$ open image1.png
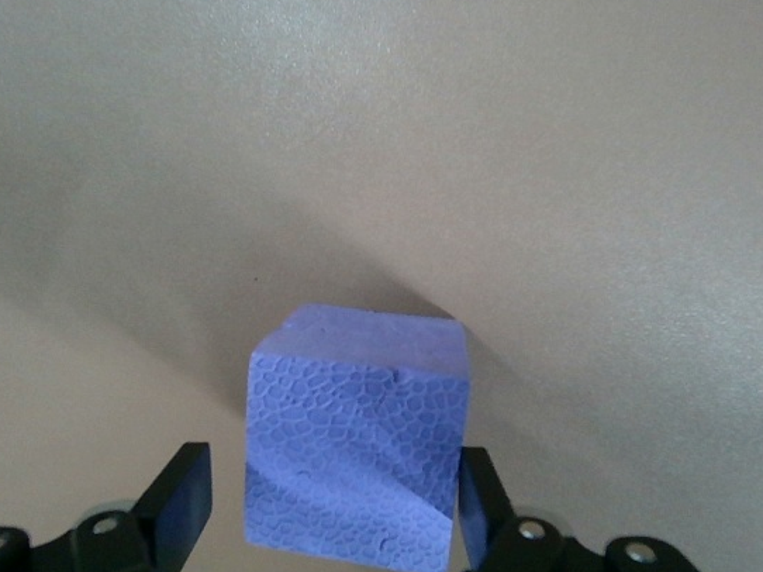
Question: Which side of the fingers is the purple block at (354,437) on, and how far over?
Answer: 0.6 cm right.

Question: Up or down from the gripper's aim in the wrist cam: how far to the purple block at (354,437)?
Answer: 2.1 cm up.

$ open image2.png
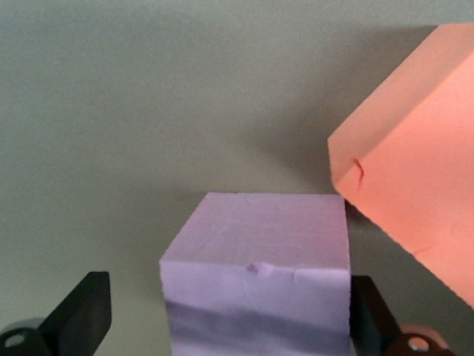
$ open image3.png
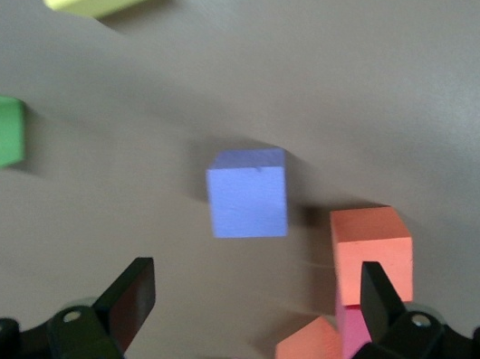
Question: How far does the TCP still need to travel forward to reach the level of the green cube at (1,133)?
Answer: About 15.2 cm.

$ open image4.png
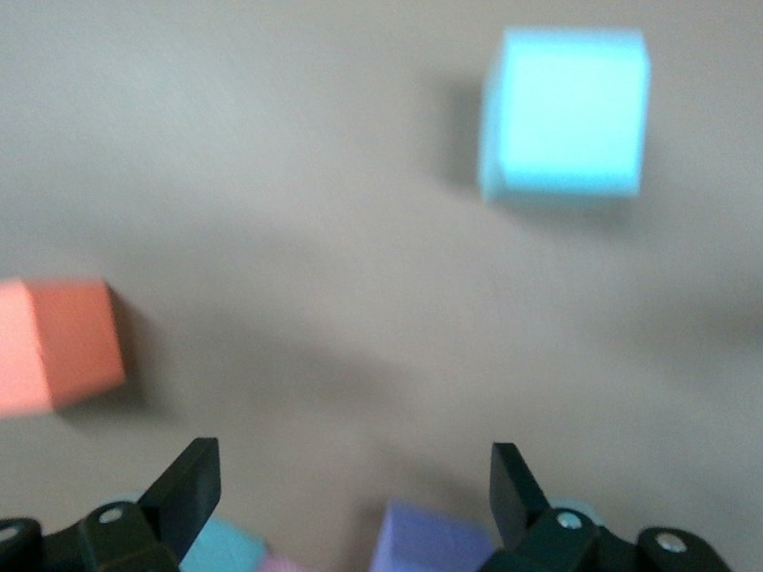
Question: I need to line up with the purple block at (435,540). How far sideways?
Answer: 3.7 cm right.

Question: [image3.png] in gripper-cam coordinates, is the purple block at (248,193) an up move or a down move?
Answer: Up.

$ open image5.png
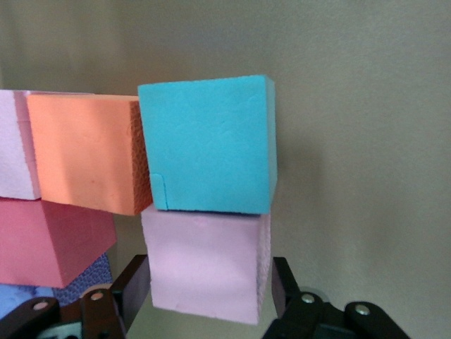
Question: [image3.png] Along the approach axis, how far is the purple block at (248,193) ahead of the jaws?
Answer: About 11.5 cm.

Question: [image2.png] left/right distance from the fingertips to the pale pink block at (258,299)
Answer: 1.1 cm right.

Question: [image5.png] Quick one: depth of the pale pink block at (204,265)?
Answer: About 13.8 cm.

